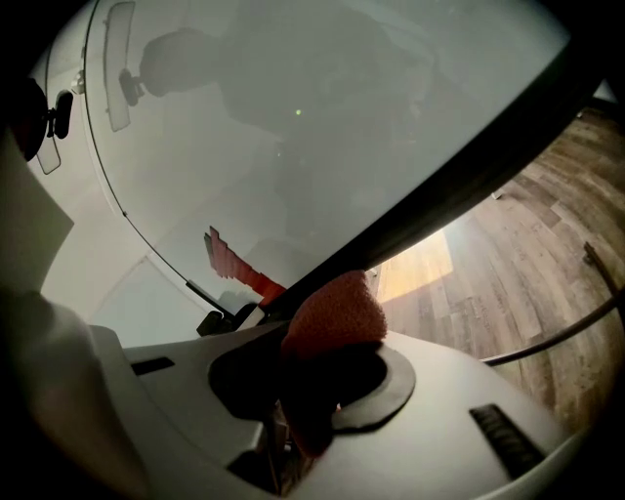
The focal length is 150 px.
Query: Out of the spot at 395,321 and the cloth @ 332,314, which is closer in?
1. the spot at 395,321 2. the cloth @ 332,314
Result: 2.
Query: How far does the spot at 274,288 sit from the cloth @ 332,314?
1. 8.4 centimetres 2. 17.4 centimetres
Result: 1.
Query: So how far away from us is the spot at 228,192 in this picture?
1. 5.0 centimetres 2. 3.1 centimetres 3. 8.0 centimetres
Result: 3.
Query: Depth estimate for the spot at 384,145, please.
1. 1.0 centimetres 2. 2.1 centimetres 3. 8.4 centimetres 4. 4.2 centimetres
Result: 4.
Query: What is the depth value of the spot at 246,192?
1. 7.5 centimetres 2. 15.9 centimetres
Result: 1.
